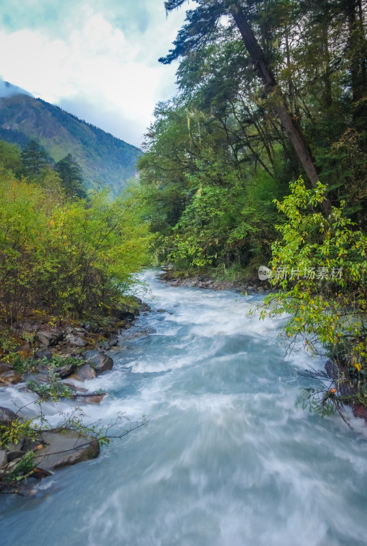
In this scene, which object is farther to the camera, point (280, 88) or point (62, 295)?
point (280, 88)

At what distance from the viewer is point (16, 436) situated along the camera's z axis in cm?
342

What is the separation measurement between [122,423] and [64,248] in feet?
16.4

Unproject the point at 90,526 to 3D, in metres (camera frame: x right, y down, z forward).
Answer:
(-1.03, 2.79, 3.14)

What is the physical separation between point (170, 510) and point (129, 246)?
6.80m

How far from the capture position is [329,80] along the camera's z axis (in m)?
10.2

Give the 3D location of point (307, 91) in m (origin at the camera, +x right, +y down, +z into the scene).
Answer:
(5.25, -7.70, 12.09)

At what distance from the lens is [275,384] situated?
606 cm

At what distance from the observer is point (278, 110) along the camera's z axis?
10609 millimetres

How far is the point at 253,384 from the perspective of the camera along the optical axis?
6.18m

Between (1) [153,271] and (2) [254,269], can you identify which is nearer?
(2) [254,269]

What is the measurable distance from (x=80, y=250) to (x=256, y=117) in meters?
12.6

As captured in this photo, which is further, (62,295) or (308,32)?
(308,32)

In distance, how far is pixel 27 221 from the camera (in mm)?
6648

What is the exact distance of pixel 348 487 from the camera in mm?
3570

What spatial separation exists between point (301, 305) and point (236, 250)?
560 inches

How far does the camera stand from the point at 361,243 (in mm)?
3652

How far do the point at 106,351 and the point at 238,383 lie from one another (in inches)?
145

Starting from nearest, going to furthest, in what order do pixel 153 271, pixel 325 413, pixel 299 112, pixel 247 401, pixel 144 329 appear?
pixel 325 413 < pixel 247 401 < pixel 144 329 < pixel 299 112 < pixel 153 271

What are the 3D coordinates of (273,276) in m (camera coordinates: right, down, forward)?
(1.29, 0.04, 4.10)

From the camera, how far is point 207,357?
771cm

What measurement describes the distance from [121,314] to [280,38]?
13.7 metres

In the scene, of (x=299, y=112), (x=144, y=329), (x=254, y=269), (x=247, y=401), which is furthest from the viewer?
(x=254, y=269)
